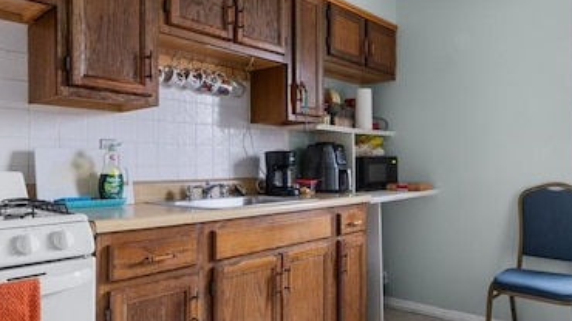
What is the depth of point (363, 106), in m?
3.244
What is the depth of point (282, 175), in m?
2.611
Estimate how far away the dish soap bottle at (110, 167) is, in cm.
195.3
